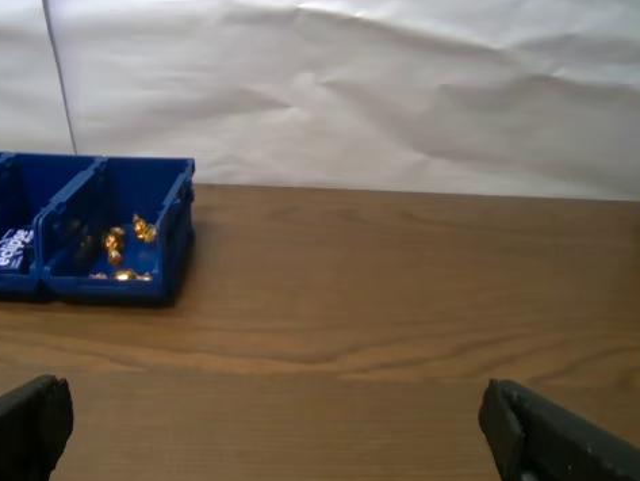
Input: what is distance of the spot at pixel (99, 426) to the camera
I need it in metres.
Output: Approx. 0.266 m.
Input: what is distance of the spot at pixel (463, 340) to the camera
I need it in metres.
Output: Approx. 0.368 m.
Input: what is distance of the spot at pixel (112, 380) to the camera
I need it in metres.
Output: Approx. 0.299 m.
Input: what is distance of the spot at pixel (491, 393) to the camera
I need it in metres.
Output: Approx. 0.098 m.
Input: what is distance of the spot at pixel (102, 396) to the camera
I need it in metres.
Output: Approx. 0.287 m.
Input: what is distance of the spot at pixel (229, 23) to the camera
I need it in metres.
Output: Approx. 0.499 m.
